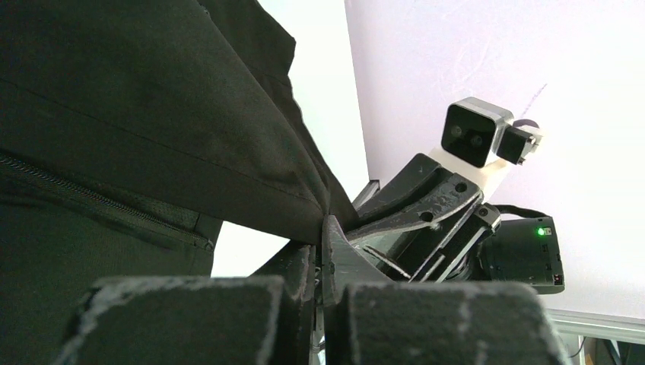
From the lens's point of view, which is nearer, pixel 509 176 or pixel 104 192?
pixel 104 192

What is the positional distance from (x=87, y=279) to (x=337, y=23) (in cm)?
50.0

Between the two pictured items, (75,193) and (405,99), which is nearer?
(75,193)

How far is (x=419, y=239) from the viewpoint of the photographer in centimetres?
22.4

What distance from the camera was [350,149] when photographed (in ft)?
1.857

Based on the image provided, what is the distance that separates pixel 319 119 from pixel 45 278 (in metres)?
0.354

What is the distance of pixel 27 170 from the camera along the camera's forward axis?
14.7 cm

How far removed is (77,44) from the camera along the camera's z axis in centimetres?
12.8

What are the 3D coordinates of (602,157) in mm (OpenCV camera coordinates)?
(455, -42, 530)

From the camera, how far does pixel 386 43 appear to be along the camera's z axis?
0.586 metres

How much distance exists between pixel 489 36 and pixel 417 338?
61.7cm

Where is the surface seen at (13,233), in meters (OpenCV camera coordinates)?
(-0.137, 0.022, 0.143)

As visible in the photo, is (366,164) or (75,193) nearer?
(75,193)

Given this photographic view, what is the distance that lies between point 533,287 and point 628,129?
0.428 m

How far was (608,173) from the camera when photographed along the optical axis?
53.5cm

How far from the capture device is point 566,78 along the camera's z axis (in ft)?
1.683

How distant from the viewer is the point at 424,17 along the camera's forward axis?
0.551 metres

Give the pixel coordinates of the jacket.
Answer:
[152,114]
